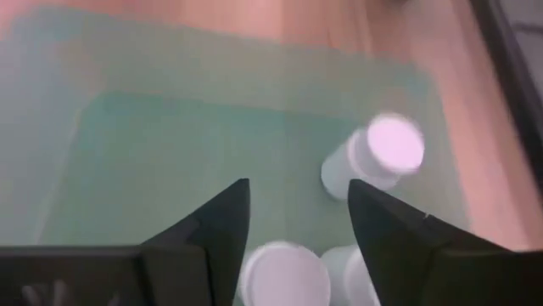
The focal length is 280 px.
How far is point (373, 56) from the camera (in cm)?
27.2
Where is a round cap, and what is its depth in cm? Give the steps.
Pixel: (394, 135)
Edges: (368, 143), (423, 143)
Size in the image = 423 - 368 = 55 px
True size ≈ 3.1 cm
Depth = focal length · true size / size in the image = 280 · 3.1 / 55 = 15.8 cm
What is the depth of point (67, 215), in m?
0.169
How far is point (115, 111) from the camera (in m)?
0.200
